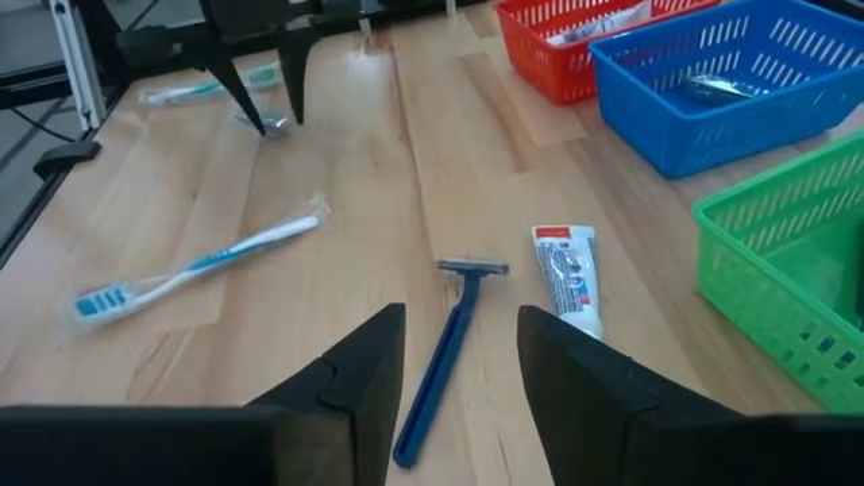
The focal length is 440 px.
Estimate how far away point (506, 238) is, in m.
0.279
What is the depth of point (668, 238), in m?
0.259
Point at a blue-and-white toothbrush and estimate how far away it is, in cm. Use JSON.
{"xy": [204, 263], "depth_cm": 29.3}
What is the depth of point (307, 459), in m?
0.044
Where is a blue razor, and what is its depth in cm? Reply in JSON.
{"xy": [452, 342], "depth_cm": 23.2}
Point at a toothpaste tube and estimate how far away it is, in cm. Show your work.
Pixel: (567, 276)
Edges: (547, 284), (598, 280)
Size in the image = sqrt((598 - 547)**2 + (284 - 280)**2) = 51 px
Real size ~ 2.7 cm
Distance = focal length * real size / size in the image = 440 * 2.7 / 51 = 23.3 cm
